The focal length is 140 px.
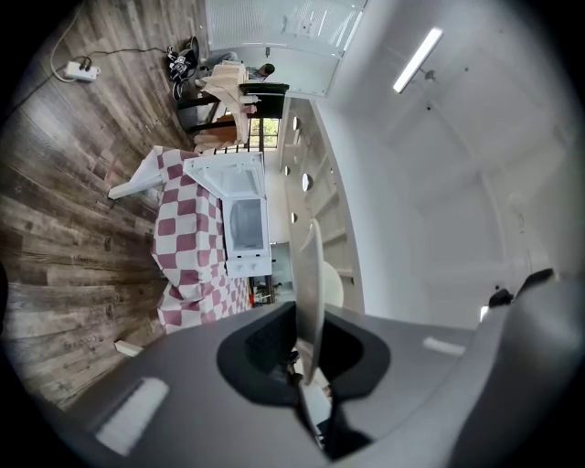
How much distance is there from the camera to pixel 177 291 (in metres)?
0.44

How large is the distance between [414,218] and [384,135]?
1988 millimetres

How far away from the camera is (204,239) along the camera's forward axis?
51.9cm

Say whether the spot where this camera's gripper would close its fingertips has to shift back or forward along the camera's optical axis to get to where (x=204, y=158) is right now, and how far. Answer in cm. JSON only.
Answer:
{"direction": "forward", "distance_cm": 23.5}

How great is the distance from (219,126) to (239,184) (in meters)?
1.85

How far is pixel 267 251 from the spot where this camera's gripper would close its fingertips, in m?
0.69

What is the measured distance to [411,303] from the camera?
5.816 ft

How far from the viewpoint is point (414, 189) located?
2137 millimetres

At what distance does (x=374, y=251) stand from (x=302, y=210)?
14.806ft

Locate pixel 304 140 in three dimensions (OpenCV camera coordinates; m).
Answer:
(0.398, -3.529, 4.618)

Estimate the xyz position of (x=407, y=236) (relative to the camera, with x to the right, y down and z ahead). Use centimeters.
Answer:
(201.1, 4.9, 205.6)

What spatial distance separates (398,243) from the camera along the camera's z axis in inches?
78.04

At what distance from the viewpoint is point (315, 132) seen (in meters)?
4.17

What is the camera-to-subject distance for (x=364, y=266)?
1.81m

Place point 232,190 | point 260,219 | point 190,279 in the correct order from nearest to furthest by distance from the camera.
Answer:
1. point 190,279
2. point 232,190
3. point 260,219

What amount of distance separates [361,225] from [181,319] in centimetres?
216.9

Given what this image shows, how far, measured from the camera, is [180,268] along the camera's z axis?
1.486ft

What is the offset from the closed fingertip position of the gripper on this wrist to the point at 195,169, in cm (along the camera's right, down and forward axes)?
(-31.6, -25.3, 24.2)

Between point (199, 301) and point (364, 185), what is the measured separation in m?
2.54

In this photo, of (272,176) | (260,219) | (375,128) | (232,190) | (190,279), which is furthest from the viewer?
(272,176)

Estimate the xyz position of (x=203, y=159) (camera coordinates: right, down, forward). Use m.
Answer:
(-0.276, -0.225, 0.345)

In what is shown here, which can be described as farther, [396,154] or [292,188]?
[292,188]

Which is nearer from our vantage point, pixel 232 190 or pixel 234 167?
pixel 234 167

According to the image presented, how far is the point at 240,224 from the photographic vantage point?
0.78 meters

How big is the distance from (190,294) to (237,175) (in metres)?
0.50

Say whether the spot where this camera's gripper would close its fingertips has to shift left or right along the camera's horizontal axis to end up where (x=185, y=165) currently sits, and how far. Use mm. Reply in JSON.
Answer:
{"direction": "left", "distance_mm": 349}

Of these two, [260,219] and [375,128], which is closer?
[260,219]
